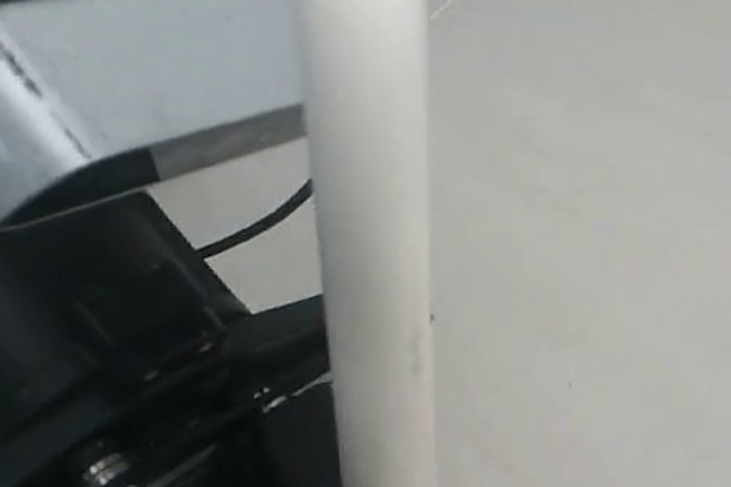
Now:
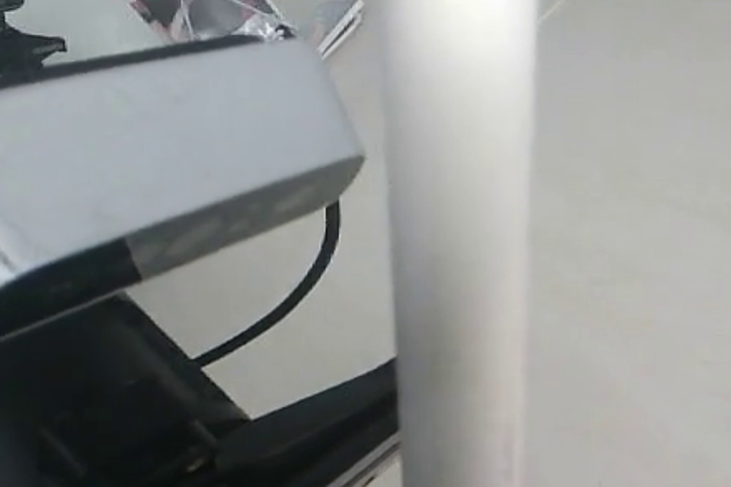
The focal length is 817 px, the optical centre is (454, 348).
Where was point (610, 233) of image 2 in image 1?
[593, 169]
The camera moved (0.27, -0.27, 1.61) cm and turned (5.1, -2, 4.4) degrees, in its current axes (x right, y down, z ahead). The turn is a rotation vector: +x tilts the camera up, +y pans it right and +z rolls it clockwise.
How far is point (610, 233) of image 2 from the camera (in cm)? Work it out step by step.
Match in image 1: (593, 169)
Lens distortion: small
Without the rotation = (593, 169) rotated by (-5.1, 2, -4.4) degrees = (609, 232)
Shift in x = 609 − 610 = -1 px, too small to triangulate
Depth by eye ≈ 50.3 cm
